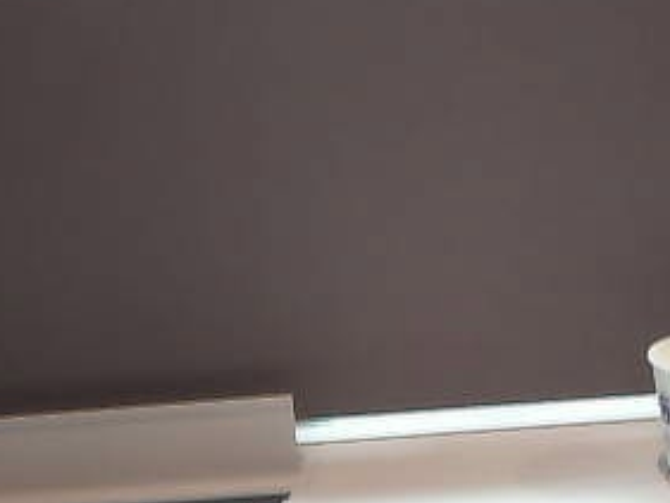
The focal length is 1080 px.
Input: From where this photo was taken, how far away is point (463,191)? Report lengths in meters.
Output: 0.724
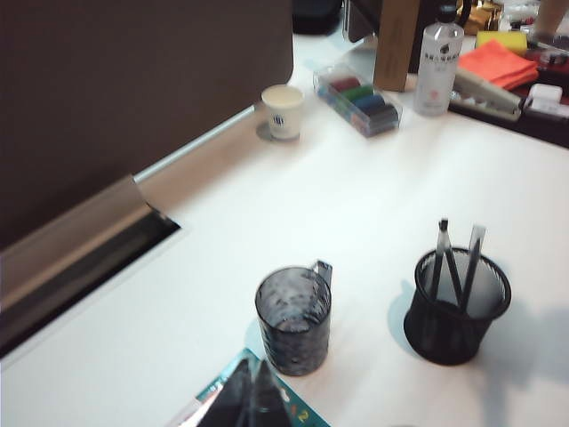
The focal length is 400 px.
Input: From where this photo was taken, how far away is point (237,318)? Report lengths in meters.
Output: 0.497
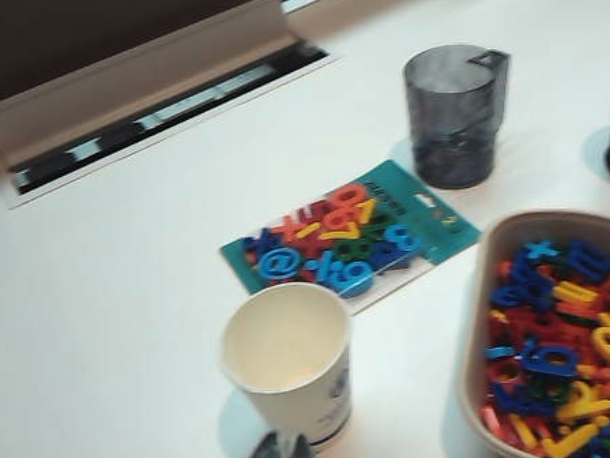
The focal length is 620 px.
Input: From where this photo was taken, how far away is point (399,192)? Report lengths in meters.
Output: 0.533
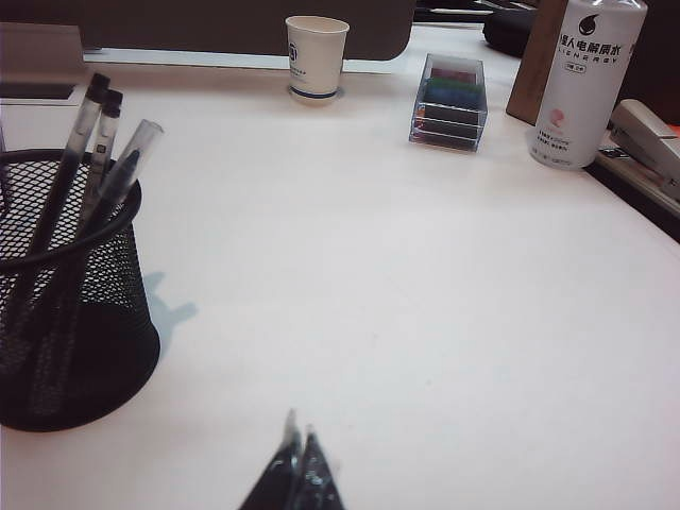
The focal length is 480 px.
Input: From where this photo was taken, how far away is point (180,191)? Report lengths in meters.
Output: 0.394
